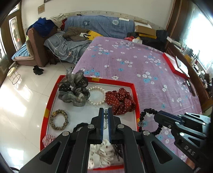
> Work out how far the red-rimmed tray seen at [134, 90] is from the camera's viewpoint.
~26.9 cm
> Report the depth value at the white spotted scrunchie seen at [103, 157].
~13.6 cm
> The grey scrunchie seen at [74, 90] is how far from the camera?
~21.3 cm
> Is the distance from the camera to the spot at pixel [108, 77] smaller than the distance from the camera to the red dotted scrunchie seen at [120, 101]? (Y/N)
N
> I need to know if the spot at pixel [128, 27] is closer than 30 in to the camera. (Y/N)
N
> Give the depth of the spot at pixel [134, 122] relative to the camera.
~22.6 cm
